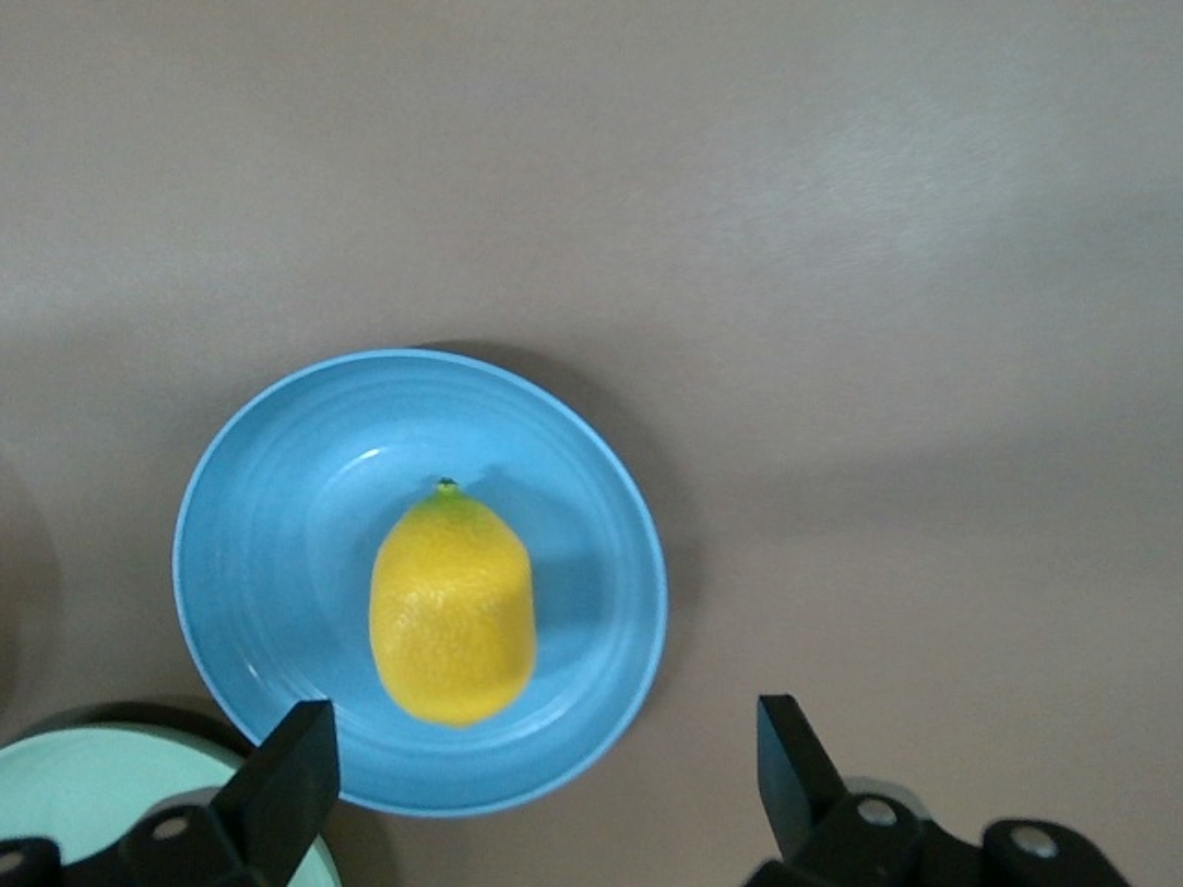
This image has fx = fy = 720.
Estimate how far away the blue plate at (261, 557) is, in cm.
27.9
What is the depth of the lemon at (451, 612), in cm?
26.0
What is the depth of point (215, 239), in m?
0.28
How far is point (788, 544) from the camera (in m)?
0.29
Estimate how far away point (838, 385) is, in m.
0.28
